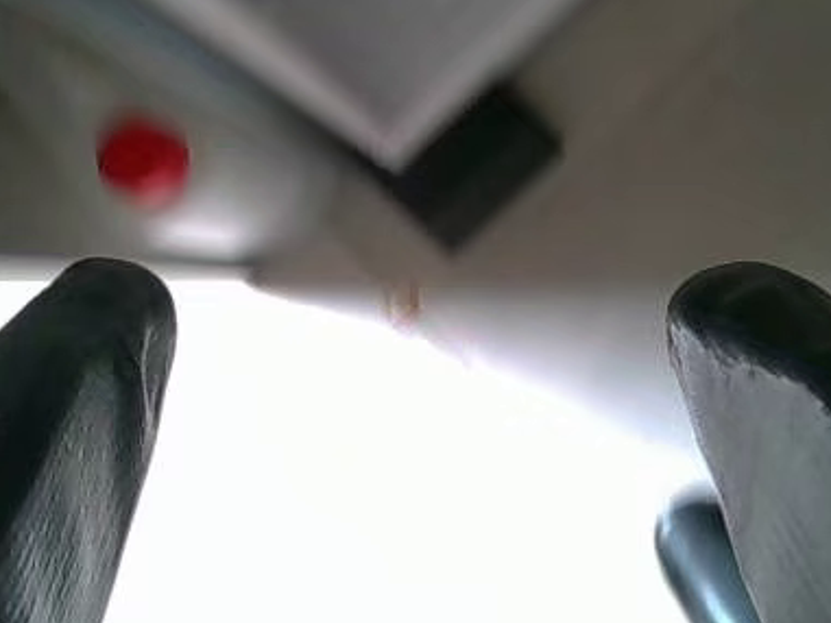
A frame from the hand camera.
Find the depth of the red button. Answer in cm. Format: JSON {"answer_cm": 42.9}
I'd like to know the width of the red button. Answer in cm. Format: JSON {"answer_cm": 4.7}
